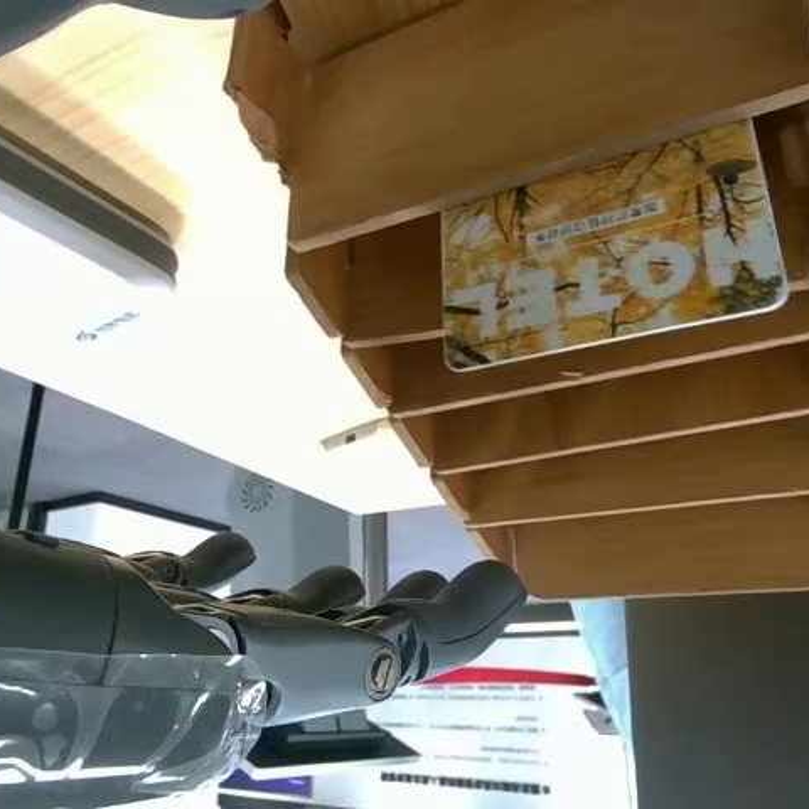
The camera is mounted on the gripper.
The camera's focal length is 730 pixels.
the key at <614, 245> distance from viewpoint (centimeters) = 12.2
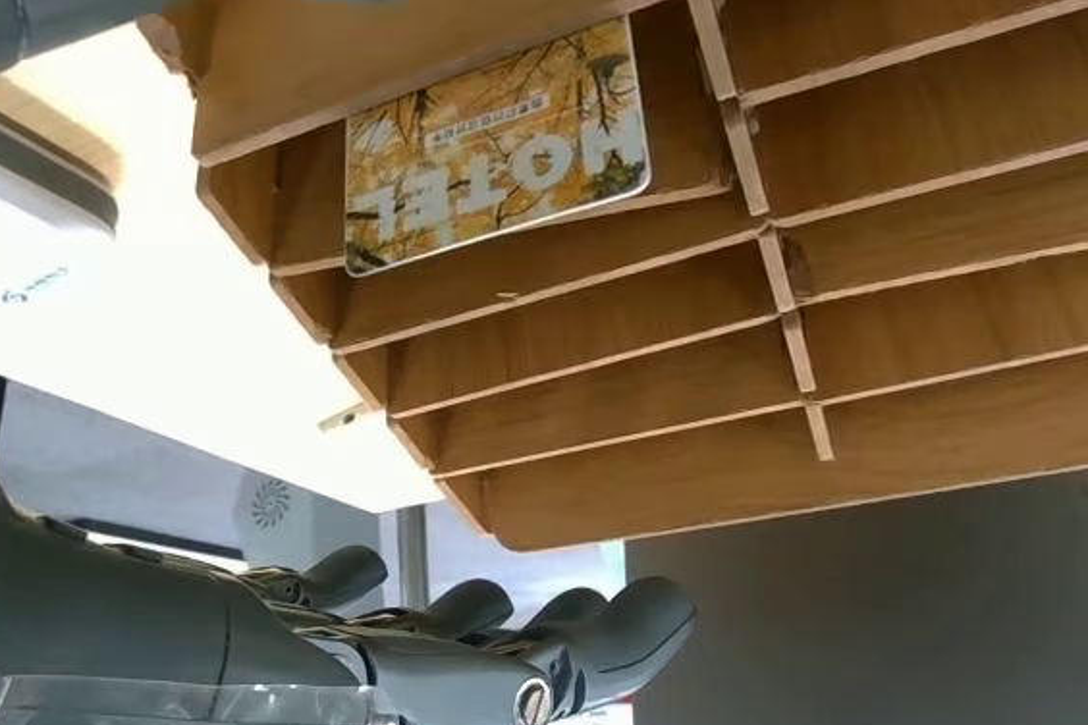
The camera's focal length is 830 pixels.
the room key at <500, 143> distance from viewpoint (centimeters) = 13.9
